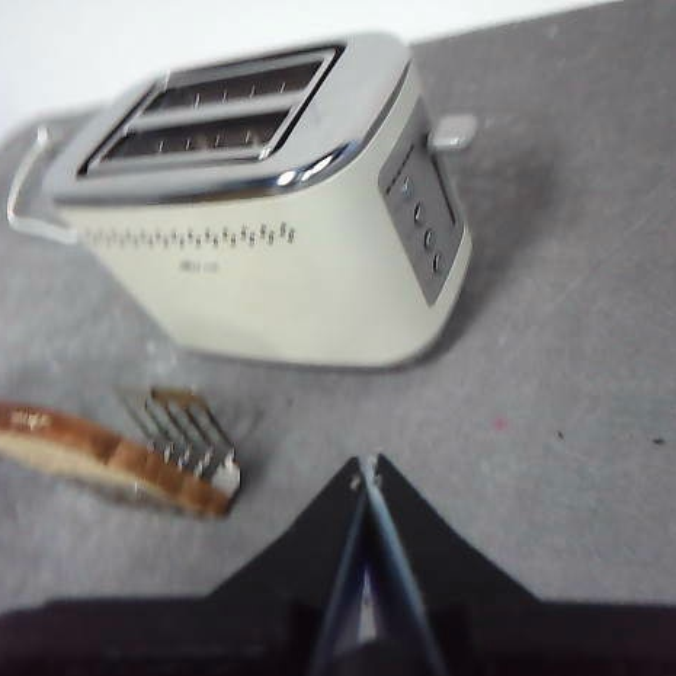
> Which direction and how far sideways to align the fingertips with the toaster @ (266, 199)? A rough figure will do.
It comes to 2 in to the left.
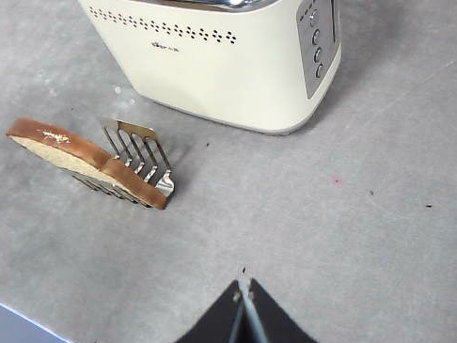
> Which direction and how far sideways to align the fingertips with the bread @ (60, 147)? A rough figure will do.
It comes to 6 in to the left.
